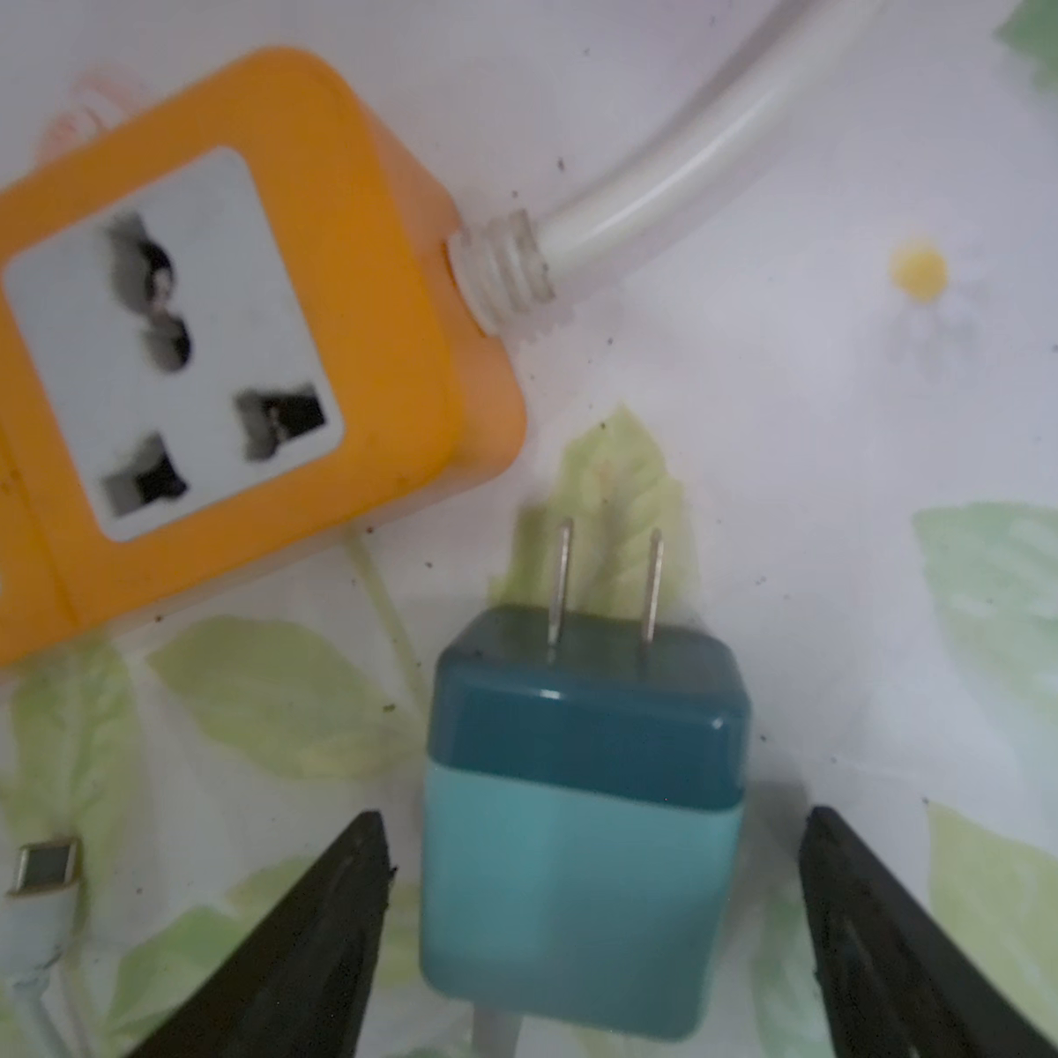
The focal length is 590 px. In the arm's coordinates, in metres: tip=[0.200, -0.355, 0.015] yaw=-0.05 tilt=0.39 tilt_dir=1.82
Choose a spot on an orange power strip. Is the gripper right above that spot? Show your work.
Orange power strip: pixel (138, 385)
Going straight down, the gripper lands at: (602, 847)
Offset right in the picture: about -0.052 m
Offset up in the picture: about 0.066 m
Picture right, in the arm's axes = (cos(yaw), sin(yaw)) = (cos(-0.05), sin(-0.05)) = (0.999, -0.050)
Picture up, in the arm's axes = (-sin(yaw), cos(yaw)) = (0.050, 0.999)
Move = offset right * picture right + offset up * picture up = -0.052 * (0.999, -0.050) + 0.066 * (0.050, 0.999) = (-0.049, 0.069) m
New position = tip + move = (0.200, -0.355) + (-0.049, 0.069) = (0.151, -0.286) m
Distance to move = sqrt((-0.049)^2 + 0.069^2) = 0.085 m
Lined up (within 0.02 m)? 0.085 >= 0.02, so no
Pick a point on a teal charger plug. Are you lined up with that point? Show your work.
Teal charger plug: pixel (582, 825)
Going straight down, the gripper lands at: (602, 847)
Offset right in the picture: about -0.001 m
Offset up in the picture: about 0.014 m
Picture right, in the arm's axes = (cos(yaw), sin(yaw)) = (cos(-0.05), sin(-0.05)) = (0.999, -0.050)
Picture up, in the arm's axes = (-sin(yaw), cos(yaw)) = (0.050, 0.999)
Move = offset right * picture right + offset up * picture up = -0.001 * (0.999, -0.050) + 0.014 * (0.050, 0.999) = (0.000, 0.014) m
New position = tip + move = (0.200, -0.355) + (0.000, 0.014) = (0.200, -0.341) m
Distance to move = sqrt(0.000^2 + 0.014^2) = 0.014 m
Lined up (within 0.02 m)? 0.014 < 0.02, so yes
